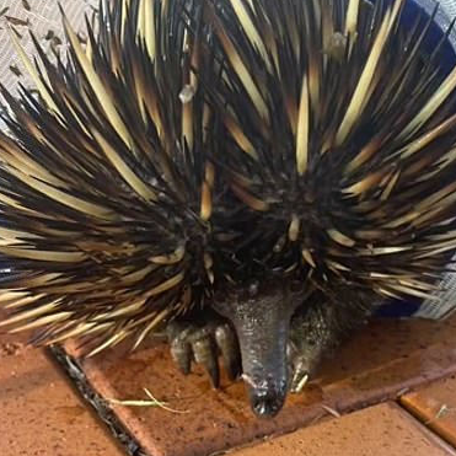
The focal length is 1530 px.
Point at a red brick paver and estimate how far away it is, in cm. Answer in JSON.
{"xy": [336, 385], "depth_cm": 71.9}
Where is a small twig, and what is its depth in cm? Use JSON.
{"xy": [148, 403], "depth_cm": 70.4}
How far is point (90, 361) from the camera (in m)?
0.743
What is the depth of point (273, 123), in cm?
58.2
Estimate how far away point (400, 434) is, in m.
0.680
